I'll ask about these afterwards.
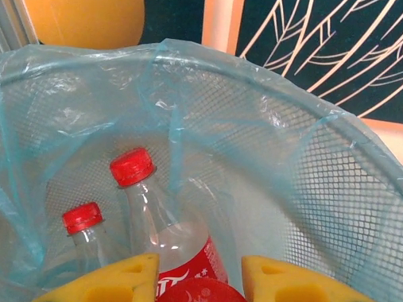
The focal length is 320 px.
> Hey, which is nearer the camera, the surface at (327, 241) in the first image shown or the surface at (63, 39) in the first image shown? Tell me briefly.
The surface at (327, 241) in the first image shown is closer.
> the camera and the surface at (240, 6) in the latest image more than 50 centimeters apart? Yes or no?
no
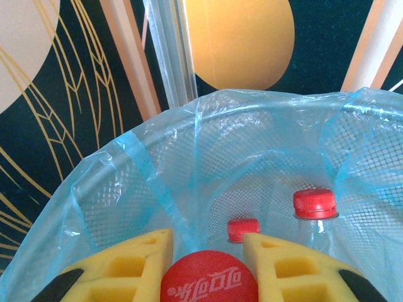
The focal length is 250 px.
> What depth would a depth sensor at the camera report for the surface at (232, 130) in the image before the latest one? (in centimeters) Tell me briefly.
Its depth is about 19.7 centimeters.
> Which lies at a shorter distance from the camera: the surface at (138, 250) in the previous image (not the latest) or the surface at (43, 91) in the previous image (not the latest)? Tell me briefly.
The surface at (43, 91) in the previous image (not the latest) is closest.
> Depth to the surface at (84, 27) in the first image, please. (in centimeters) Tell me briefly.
38.4 centimeters, roughly.
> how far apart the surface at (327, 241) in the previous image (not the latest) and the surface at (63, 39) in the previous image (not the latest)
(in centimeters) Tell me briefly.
Estimated: 38.9 centimeters.
